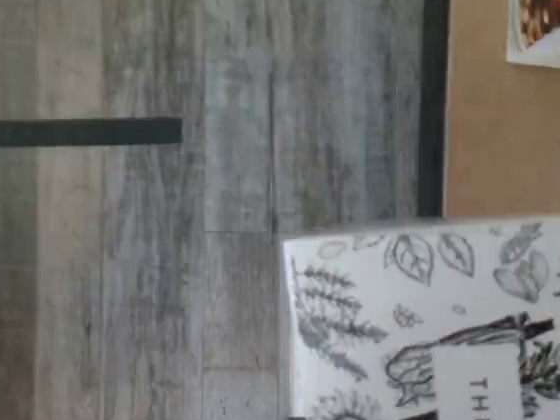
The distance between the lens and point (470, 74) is 34.7 cm.
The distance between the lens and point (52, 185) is 43.1 cm.
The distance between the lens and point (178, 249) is 42.7 cm.
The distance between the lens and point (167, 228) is 42.8 cm.
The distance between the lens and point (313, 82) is 42.4 cm.
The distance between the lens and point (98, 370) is 43.0 cm.
